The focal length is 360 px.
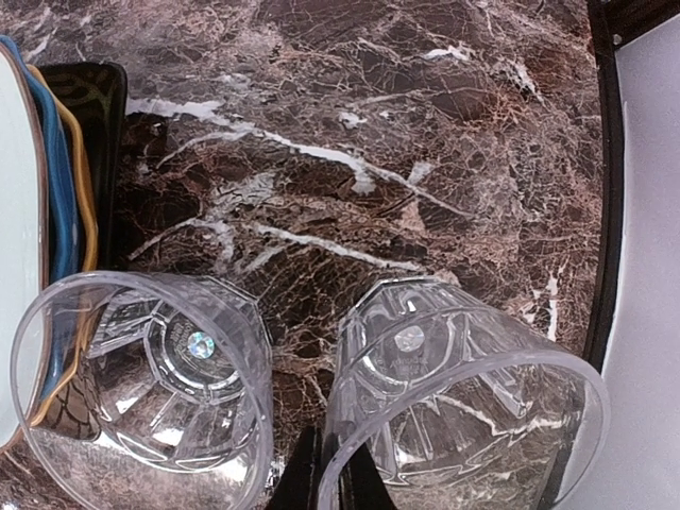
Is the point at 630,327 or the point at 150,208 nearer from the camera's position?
the point at 150,208

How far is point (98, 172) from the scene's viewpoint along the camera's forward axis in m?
0.14

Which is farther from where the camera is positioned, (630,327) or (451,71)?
(630,327)

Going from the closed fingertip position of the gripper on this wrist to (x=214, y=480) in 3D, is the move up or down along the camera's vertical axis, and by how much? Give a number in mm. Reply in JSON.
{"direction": "down", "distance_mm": 75}

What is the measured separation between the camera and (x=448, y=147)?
0.17 m

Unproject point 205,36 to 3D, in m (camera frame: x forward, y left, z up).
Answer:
(0.162, 0.066, 0.117)

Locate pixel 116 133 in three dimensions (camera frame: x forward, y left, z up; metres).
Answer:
(0.138, 0.096, 0.055)

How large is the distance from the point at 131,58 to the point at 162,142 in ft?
0.19

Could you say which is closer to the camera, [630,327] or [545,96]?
[545,96]

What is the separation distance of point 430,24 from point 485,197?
101 millimetres

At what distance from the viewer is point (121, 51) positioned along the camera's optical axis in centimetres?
15.9

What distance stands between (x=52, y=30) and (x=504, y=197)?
0.29 meters

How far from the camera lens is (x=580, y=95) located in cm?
17.6

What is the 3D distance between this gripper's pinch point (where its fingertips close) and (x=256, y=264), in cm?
9.6

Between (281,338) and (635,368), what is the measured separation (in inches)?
9.96

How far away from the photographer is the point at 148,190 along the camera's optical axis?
164 millimetres

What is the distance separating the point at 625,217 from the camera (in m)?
0.19

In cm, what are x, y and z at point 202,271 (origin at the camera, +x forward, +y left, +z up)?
(16.7, 6.1, -0.7)

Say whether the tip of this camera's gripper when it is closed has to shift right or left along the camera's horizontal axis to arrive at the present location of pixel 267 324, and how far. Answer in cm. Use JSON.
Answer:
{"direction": "left", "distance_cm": 3.0}

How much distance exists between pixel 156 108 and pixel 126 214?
0.184 feet

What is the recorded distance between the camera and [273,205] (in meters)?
0.17

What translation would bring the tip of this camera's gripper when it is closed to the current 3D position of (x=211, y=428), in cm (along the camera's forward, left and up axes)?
(7.6, 6.2, -3.8)

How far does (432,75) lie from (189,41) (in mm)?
131

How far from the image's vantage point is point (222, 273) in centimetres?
16.8

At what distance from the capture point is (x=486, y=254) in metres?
0.17
